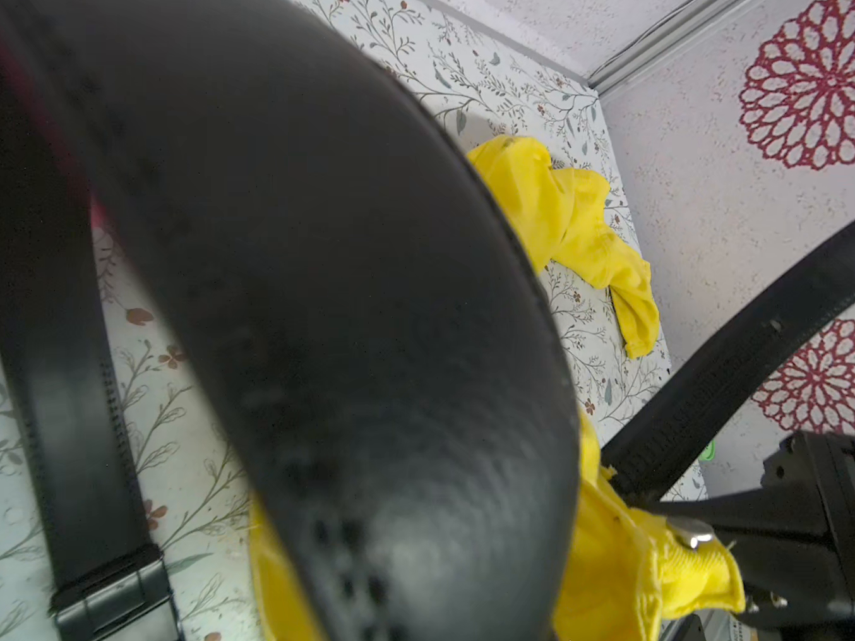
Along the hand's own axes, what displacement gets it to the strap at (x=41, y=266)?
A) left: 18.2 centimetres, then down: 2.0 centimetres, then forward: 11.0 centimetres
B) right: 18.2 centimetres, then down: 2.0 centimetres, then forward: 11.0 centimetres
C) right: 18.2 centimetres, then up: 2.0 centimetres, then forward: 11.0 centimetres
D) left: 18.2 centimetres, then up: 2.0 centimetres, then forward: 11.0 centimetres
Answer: D)
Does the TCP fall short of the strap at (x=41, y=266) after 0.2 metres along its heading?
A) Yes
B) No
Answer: B)
